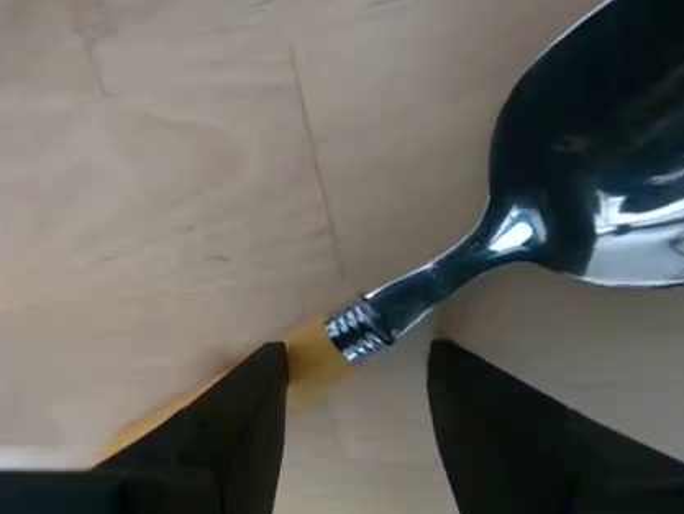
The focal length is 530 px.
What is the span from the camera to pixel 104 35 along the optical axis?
10.5 centimetres

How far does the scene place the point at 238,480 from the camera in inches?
2.47

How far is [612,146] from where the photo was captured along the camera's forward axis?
3.24 inches

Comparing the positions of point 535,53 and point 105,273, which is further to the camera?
point 105,273

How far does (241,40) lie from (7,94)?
62 mm

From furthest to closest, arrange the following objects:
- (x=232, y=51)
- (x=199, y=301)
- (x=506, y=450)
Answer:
(x=199, y=301), (x=232, y=51), (x=506, y=450)

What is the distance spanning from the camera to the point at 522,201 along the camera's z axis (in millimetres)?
89

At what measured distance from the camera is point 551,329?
10.2 cm

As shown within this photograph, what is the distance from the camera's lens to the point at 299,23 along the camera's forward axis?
3.66 inches

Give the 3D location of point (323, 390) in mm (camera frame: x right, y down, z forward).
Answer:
(-4, 31, 123)

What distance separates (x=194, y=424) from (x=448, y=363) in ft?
0.154

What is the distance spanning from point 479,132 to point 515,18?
0.058 feet

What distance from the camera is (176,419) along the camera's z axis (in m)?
0.069

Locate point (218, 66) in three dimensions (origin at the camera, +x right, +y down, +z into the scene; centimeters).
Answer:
(-2.4, -3.6, 10.0)

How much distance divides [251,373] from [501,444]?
0.039 meters

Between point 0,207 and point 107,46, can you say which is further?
point 0,207

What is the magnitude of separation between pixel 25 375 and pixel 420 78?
14.8 cm

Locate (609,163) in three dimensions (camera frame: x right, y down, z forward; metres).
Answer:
(0.040, -0.014, 0.083)

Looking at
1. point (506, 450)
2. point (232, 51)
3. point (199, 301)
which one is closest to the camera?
point (506, 450)

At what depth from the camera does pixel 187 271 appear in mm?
122

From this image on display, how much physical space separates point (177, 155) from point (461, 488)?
3.31 inches

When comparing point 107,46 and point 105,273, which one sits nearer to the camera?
point 107,46

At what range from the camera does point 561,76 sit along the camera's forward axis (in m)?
0.082
